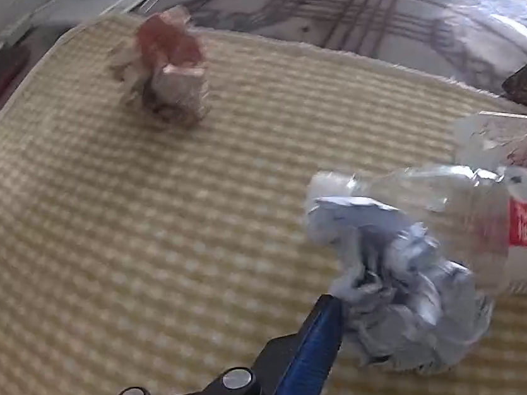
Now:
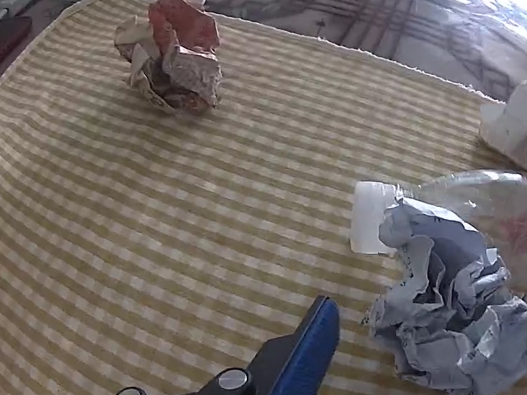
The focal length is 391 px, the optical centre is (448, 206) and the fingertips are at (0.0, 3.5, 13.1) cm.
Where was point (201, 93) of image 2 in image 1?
[189, 107]
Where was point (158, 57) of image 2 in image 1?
[147, 76]
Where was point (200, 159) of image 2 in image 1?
[192, 168]
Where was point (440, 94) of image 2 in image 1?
[420, 89]
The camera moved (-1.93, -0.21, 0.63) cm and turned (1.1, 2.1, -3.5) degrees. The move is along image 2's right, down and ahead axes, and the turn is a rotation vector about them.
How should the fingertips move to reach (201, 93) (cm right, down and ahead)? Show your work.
Match in image 1: (189, 107)
Lens distortion: too large to triangulate
Depth by eye: about 17.0 cm
Right of the camera: about -13.1 cm
Down from the camera: about -6.0 cm
From the fingertips = (right, down, depth) - fingertips = (-13.1, -6.0, 17.0) - (0.0, 3.5, 13.1) = (-13.1, -9.5, 3.9) cm
Is that point where the fingertips would close? no
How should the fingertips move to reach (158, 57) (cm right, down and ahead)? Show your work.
Match in image 1: (147, 76)
Lens distortion: too large to triangulate
Depth by eye: about 15.5 cm
Right of the camera: about -15.7 cm
Down from the camera: about -8.1 cm
From the fingertips = (right, down, depth) - fingertips = (-15.7, -8.1, 15.5) - (0.0, 3.5, 13.1) = (-15.7, -11.6, 2.4) cm
Is that point where the fingertips would close? no
